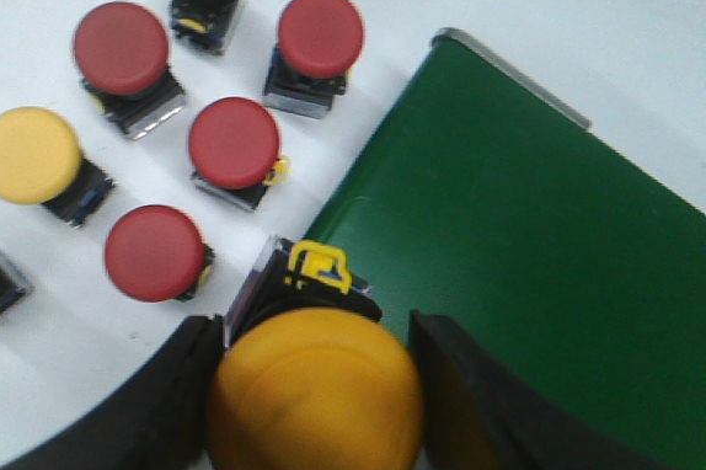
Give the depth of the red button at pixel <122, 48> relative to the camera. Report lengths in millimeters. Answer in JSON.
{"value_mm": 245}
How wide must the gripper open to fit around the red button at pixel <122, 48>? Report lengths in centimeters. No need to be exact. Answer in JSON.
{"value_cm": 4}
